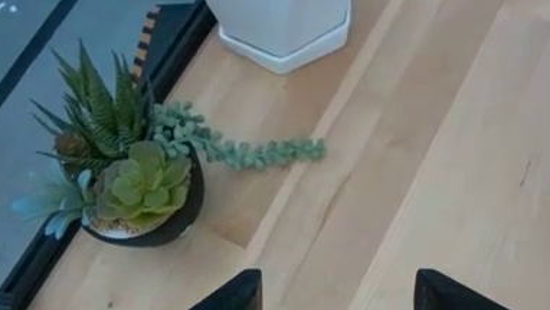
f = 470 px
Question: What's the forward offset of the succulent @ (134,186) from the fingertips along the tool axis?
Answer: 20.0 cm

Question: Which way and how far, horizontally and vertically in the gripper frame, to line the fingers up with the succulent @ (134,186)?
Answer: 11.7 cm left; 4.0 cm down

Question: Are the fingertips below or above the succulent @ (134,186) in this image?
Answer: below

